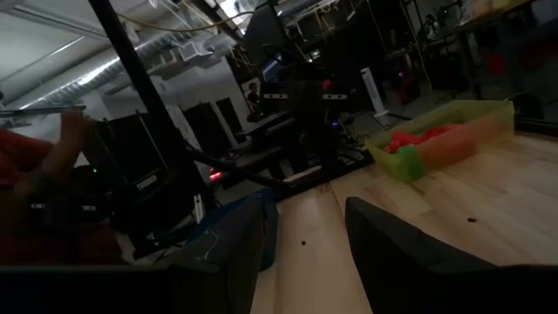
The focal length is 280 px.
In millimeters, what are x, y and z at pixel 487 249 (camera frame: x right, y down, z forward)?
(241, 105, 327)

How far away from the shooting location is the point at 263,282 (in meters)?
0.462

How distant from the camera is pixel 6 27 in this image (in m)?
3.274

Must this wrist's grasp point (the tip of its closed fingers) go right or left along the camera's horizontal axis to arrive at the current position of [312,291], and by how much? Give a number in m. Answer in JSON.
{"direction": "right", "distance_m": 0.033}

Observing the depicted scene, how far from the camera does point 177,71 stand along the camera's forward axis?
4892 mm

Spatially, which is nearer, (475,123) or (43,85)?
(475,123)

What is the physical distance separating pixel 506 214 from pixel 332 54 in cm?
462.5

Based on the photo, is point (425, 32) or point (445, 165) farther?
point (425, 32)

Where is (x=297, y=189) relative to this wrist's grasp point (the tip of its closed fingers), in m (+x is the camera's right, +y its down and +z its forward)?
(0.035, 0.065, 0.668)

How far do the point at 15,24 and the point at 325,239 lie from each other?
15.021 ft

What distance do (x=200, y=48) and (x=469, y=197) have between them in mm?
5084

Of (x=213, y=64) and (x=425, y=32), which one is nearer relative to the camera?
(x=425, y=32)

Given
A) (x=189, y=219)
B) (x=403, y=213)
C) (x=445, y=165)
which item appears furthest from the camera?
(x=189, y=219)

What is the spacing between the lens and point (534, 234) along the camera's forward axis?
31.9cm

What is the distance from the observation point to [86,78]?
4.606 meters

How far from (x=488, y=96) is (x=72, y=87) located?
5.892 metres

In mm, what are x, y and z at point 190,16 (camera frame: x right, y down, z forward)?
(-1393, -2194, 4311)

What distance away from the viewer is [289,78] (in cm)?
64.8

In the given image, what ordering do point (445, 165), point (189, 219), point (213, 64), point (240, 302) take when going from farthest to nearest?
point (213, 64) > point (189, 219) > point (445, 165) > point (240, 302)

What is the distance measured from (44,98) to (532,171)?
5.953 meters

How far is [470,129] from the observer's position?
536 mm

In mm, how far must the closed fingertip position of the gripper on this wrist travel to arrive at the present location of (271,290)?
372

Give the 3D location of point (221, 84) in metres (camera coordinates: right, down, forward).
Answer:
(-1.039, -1.311, 4.945)

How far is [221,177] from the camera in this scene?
45.26 inches

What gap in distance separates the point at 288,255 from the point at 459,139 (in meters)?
0.390

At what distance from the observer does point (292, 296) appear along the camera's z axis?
1.308 feet

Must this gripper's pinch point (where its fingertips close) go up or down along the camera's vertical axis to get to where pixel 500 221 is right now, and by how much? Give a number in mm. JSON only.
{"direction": "down", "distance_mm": 61}
